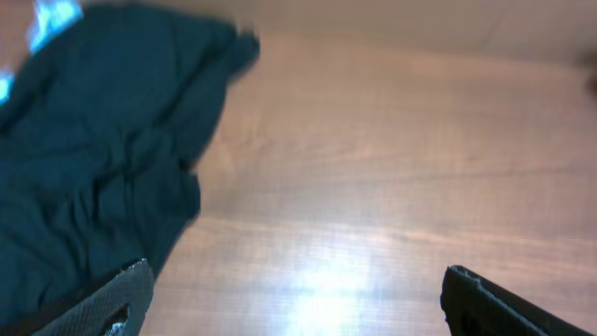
Next: the spot at 490,76 or the spot at 510,253, which is closer to the camera?
[1] the spot at 510,253 [2] the spot at 490,76
[1]
Next: the spot at 162,91 or the spot at 125,15, which is closer to the camera?
[1] the spot at 162,91 [2] the spot at 125,15
[1]
Next: the spot at 57,145 or the spot at 548,147, which is closer to the camera?
[1] the spot at 548,147 [2] the spot at 57,145
[2]
If I'm looking through this camera, how far away is the spot at 76,91?
[1] 0.37 meters [2] 1.28 meters [3] 0.69 meters [4] 2.38 meters
[1]
